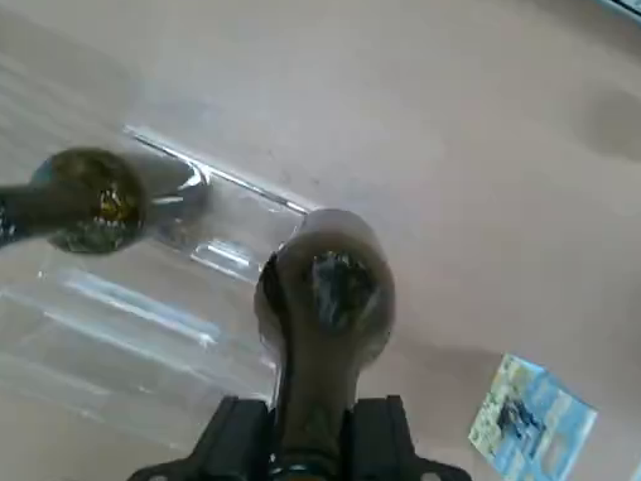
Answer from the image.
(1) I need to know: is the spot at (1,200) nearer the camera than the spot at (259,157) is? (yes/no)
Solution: yes
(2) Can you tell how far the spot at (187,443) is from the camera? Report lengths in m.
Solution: around 0.579 metres
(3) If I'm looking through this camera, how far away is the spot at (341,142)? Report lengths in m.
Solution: around 0.556 metres
